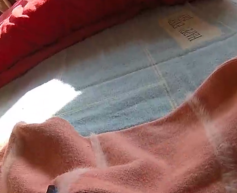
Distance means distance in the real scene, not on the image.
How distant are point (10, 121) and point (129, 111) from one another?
0.171m

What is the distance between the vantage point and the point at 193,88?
219 millimetres

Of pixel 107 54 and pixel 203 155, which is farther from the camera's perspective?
pixel 107 54

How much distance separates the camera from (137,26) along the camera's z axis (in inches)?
14.33

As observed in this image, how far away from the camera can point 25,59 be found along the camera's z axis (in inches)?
15.34

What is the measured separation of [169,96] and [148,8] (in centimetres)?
24.4

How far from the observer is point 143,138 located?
0.525 ft

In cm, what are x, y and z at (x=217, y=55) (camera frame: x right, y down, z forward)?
(11.5, -5.1, 24.8)

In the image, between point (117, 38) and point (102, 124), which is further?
point (117, 38)

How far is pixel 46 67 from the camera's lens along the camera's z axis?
36.9cm

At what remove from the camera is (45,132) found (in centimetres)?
16.5

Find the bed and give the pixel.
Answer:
(136, 71)

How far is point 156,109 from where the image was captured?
21.5 cm

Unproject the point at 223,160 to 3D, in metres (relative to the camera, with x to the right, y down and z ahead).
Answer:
(0.063, 0.034, 0.122)

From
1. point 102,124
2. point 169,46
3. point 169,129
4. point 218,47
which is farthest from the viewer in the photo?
point 169,46

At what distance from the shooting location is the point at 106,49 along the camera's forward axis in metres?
0.342

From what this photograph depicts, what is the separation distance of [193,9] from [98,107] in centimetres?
24.4
